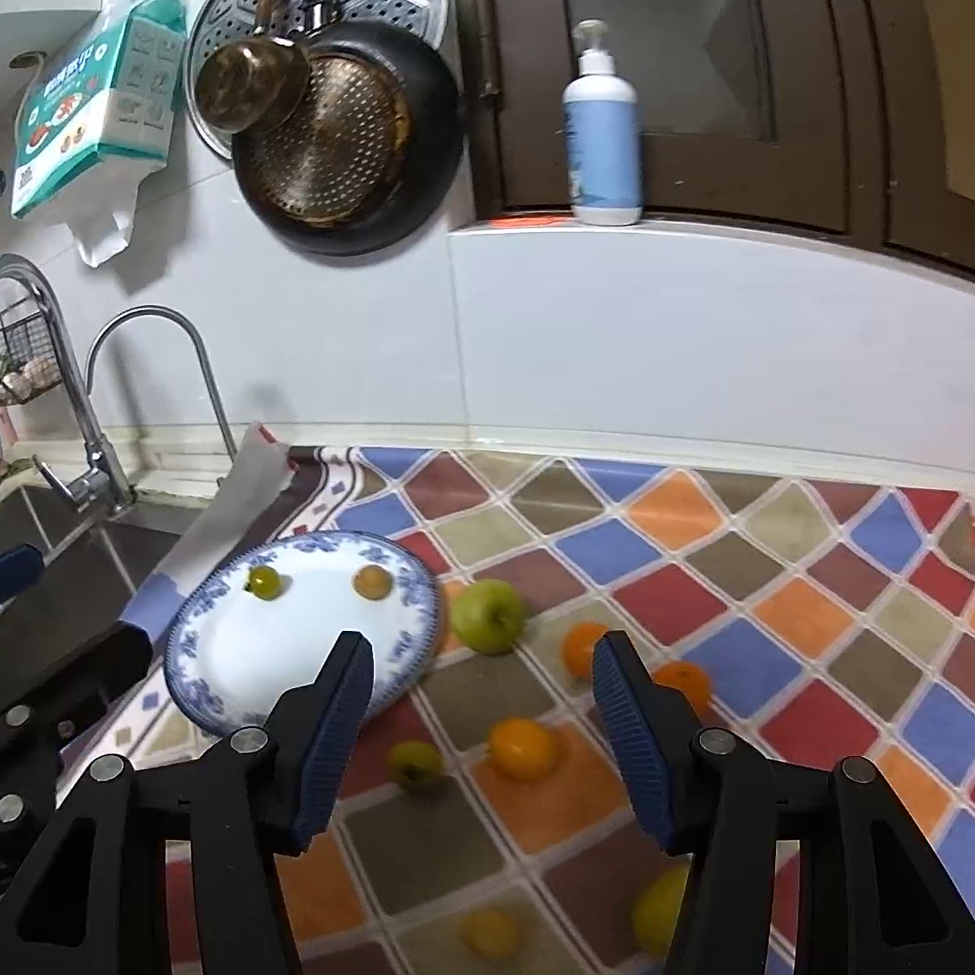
- Do you think the big yellow-green fruit near column 657, row 908 or the soap pump bottle is closer to the camera?
- the big yellow-green fruit
- How wide is the green fruit near column 491, row 608, for grasping purposes?
- 46 millimeters
- Roughly how far is the green fruit near column 491, row 608 from the big yellow-green fruit near column 657, row 908 in the actual scene?
- 203 millimeters
